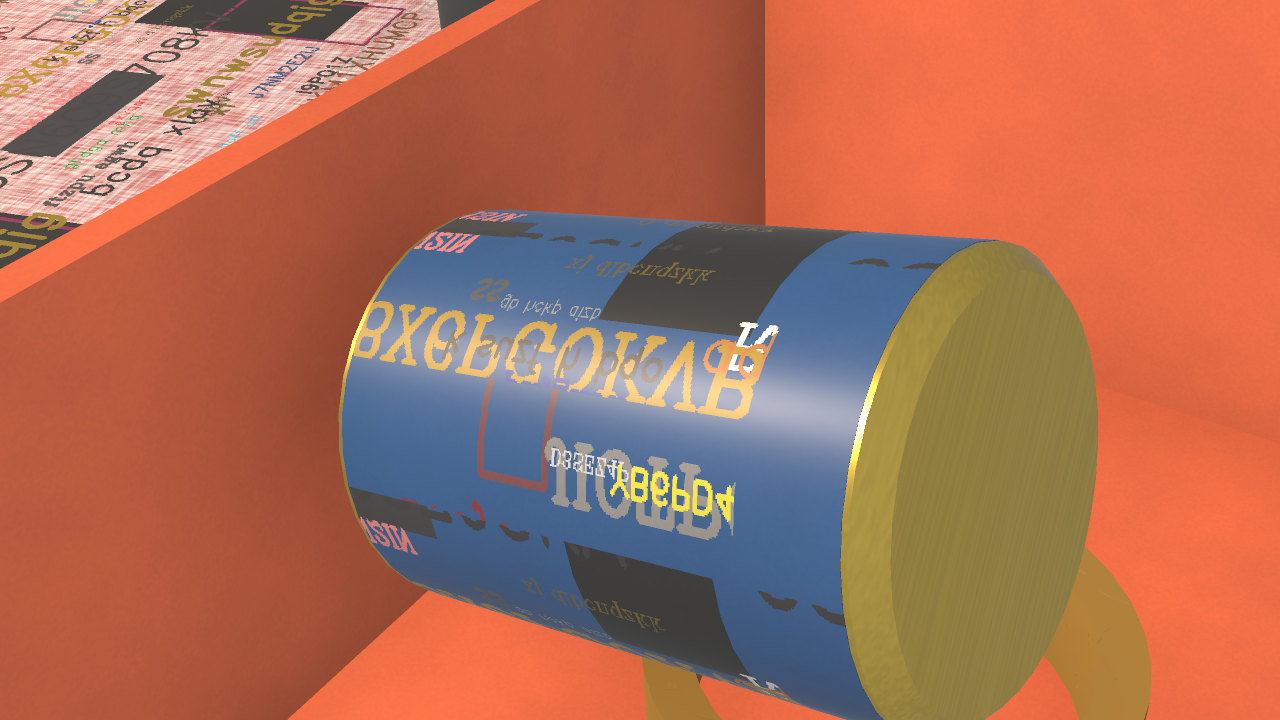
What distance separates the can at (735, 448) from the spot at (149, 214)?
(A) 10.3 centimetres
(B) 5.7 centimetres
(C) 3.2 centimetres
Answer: A
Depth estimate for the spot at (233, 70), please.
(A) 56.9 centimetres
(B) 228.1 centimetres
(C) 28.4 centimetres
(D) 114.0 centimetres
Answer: A
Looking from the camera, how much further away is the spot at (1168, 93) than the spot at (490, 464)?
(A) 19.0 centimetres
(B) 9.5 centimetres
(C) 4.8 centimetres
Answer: B
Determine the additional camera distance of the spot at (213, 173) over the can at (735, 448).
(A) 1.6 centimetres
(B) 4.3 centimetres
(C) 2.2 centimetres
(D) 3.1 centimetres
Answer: B
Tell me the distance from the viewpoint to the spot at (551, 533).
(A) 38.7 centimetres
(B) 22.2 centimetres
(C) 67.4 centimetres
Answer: B
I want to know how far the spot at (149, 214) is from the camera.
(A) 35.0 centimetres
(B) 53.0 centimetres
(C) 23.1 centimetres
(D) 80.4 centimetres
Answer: C
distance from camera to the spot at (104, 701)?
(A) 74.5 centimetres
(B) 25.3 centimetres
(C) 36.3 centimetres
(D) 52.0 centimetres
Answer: B
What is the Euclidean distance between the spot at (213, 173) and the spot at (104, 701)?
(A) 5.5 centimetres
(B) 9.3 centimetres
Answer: B
